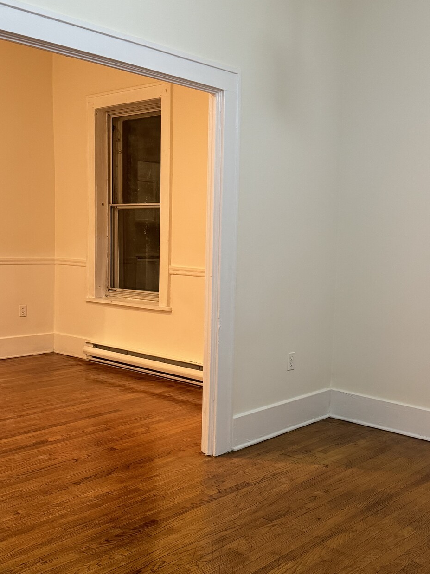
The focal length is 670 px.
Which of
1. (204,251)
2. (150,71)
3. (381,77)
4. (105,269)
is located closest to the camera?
(150,71)

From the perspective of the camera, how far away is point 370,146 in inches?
173

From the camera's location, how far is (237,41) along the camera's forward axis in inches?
146

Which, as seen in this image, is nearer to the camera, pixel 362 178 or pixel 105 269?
pixel 362 178

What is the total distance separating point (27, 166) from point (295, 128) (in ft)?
10.9

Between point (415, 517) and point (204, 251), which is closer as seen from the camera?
point (415, 517)

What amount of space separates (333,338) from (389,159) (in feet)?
4.21

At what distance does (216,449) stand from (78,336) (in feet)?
10.3

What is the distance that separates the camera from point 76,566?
2545 mm

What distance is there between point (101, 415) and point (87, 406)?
24cm

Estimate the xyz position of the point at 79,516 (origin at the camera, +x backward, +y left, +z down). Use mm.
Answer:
(-2994, 602, 1019)

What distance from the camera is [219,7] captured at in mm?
3593

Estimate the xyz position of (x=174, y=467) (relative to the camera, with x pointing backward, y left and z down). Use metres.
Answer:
(-3.61, 0.22, 0.97)

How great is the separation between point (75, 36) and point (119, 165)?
3410mm

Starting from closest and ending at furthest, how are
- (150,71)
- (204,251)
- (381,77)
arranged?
(150,71)
(381,77)
(204,251)

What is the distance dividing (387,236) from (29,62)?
13.2 ft

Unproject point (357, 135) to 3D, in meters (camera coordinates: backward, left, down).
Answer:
(-4.47, -0.96, -1.02)

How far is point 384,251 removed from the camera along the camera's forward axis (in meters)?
4.35

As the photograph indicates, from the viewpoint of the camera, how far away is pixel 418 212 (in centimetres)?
418

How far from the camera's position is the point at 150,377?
19.0 feet

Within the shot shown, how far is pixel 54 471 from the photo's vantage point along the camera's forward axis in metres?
3.53

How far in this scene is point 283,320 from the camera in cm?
420
